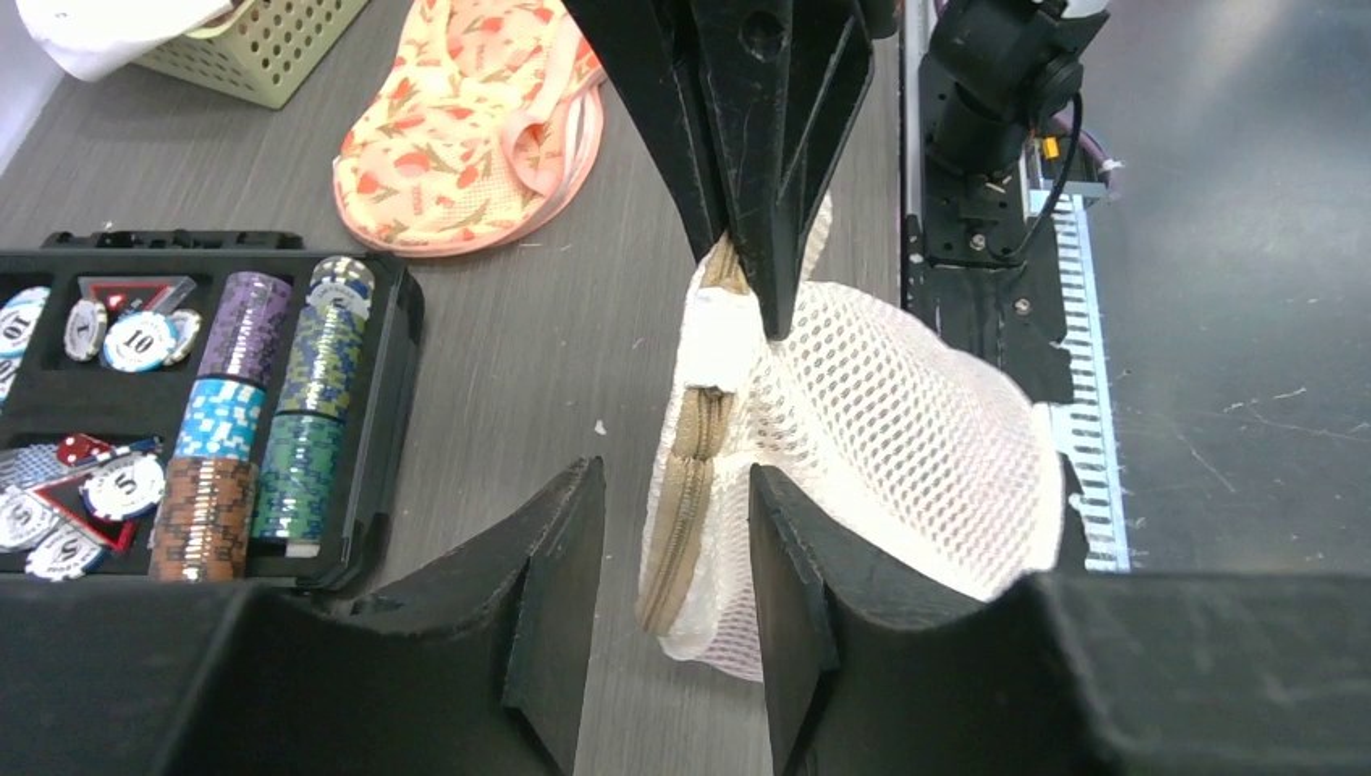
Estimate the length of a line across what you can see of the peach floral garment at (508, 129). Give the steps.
True span ≈ 19.3 cm
Edges: (350, 129), (602, 129)
Span in the image = 602 − 350 = 252 px
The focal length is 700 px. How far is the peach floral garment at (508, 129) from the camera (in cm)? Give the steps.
Distance = focal length × true span ÷ span in the image = 700 × 19.3 ÷ 252 = 53.6 cm
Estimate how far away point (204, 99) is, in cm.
57.7
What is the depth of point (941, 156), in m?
0.51
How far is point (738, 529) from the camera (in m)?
0.18
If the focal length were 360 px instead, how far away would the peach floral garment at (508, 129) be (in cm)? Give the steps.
Distance = focal length × true span ÷ span in the image = 360 × 19.3 ÷ 252 = 27.6 cm
